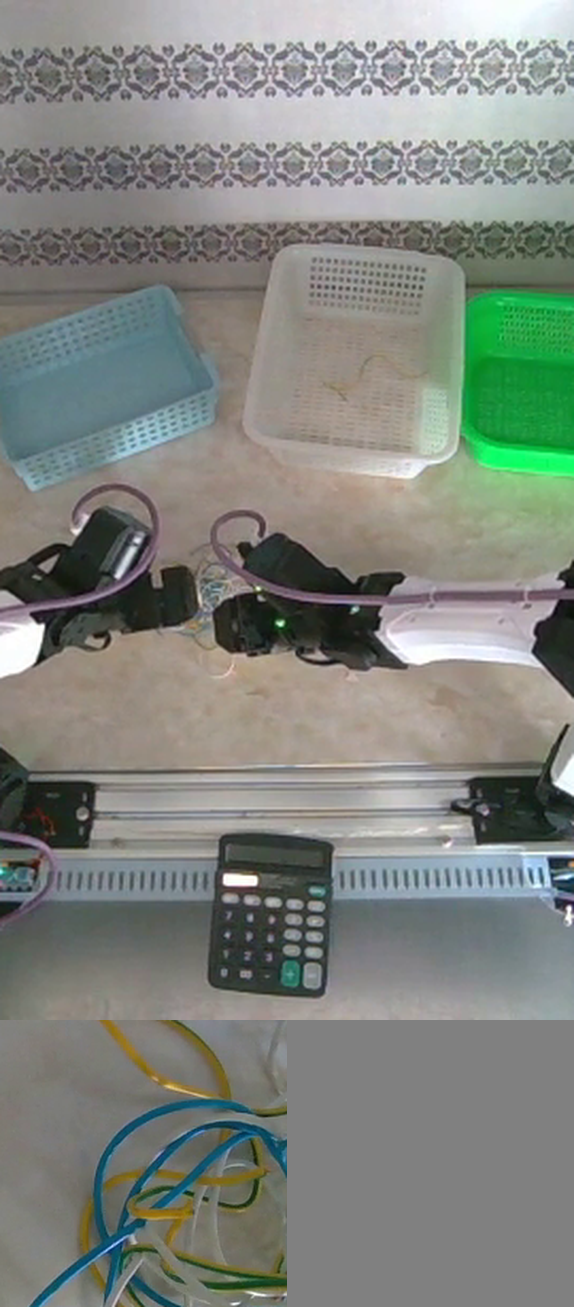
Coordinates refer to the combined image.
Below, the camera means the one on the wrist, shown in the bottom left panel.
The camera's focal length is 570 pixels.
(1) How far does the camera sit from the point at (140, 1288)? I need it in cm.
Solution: ~14.1 cm.
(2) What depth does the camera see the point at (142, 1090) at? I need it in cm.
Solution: ~14.1 cm.
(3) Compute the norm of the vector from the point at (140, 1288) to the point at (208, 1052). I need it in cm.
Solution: ~6.0 cm.
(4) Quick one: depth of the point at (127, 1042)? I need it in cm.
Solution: ~13.9 cm.
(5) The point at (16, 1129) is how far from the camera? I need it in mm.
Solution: ~128 mm.
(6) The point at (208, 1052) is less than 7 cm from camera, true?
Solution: No.
